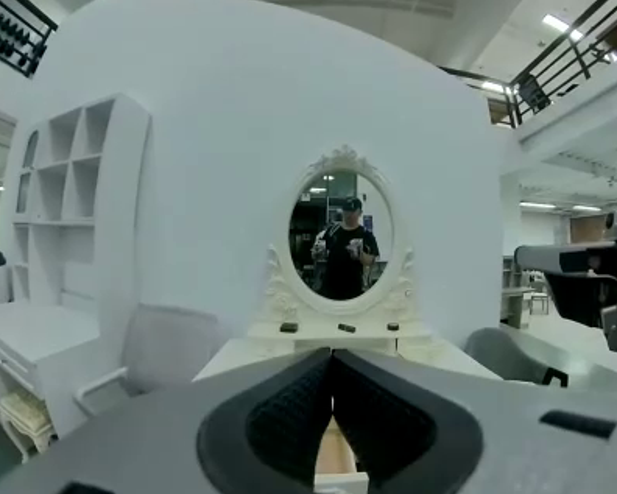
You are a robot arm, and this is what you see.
> If I'm looking through this camera, how far away is the spot at (458,145)?
Close to 973mm.
> Depth-wise, the spot at (345,170) or the spot at (232,381): which comes first?
It looks like the spot at (232,381) is nearer.
> Camera distance of the curved partition wall at (214,105)?
Looks like 1054mm.
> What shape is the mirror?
An upright oval
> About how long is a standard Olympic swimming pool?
50 metres
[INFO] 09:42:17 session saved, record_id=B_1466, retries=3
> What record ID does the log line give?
The record ID is B_1466.
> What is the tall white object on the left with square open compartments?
It is a white shelving unit joined to a desk.
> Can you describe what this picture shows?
A wide-angle view from behind a dark gripper shows white furniture against a plain white wall in a large indoor space, with a person in dark clothes reflected in a mirror.
